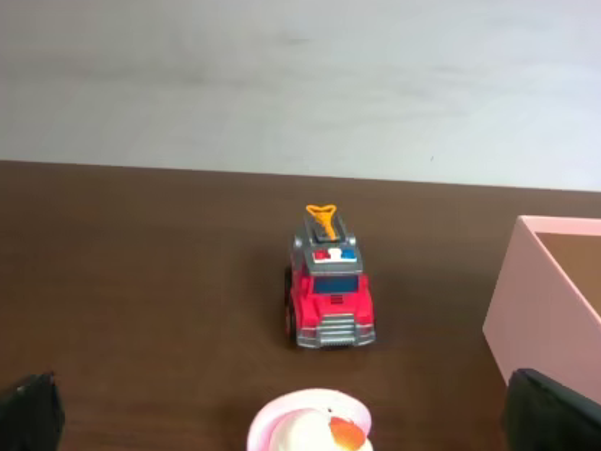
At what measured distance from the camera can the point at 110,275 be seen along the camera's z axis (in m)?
0.42

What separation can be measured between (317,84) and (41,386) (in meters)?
0.53

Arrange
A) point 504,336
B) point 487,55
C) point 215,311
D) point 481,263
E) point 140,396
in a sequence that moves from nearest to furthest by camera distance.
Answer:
point 140,396 < point 504,336 < point 215,311 < point 481,263 < point 487,55

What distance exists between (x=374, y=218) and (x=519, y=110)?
0.751 feet

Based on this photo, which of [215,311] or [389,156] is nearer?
[215,311]

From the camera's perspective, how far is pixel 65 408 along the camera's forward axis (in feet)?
0.95

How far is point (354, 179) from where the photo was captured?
62.2cm

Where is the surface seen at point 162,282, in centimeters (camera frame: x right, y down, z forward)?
(-12.2, 5.0, 41.1)

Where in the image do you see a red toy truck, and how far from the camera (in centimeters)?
(327,291), 33.4 centimeters

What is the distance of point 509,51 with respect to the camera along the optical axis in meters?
0.54

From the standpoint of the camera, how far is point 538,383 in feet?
0.28

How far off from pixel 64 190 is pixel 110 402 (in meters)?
0.36

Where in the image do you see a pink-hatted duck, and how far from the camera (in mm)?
[314, 443], 226 mm

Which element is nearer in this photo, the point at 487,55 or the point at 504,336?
the point at 504,336

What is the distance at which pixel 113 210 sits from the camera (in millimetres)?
525

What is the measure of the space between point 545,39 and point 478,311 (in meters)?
0.34

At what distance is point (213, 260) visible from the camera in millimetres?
444

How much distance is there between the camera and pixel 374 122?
0.59 meters

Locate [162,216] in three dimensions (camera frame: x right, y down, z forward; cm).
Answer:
(-15.3, -1.0, 51.6)
